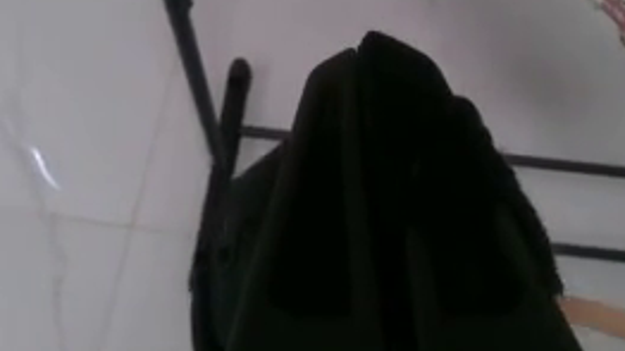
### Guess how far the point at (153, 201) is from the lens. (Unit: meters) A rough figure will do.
1.25 m

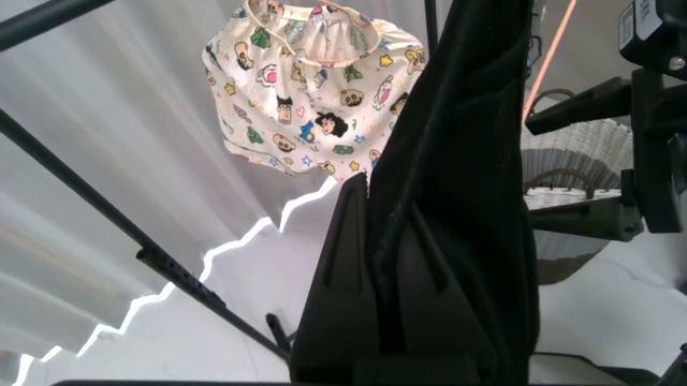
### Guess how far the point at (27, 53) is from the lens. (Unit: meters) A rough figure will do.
0.90 m

